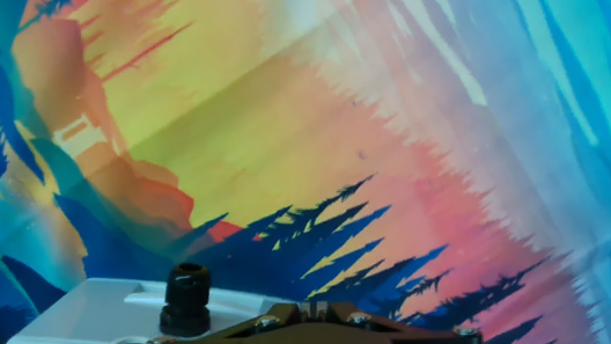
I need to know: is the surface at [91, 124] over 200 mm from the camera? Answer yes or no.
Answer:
Yes.
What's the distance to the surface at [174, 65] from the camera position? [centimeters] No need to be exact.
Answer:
35
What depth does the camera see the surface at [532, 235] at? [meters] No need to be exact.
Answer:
0.36
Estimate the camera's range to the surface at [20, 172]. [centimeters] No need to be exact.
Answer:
36
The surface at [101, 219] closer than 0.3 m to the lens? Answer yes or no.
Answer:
No.
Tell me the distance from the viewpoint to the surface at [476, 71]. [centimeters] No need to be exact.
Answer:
34
